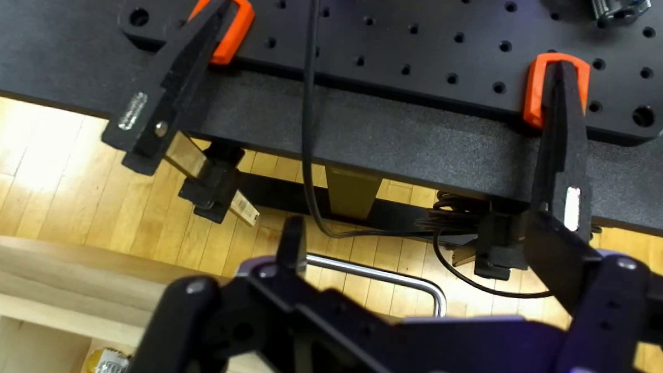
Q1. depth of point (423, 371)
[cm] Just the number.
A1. 7.0

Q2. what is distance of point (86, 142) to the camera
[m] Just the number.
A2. 1.067

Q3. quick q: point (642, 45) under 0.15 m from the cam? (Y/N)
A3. N

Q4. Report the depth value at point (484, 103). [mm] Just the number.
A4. 217

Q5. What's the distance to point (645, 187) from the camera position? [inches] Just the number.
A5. 8.6

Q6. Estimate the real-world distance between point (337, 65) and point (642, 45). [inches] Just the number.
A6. 6.7

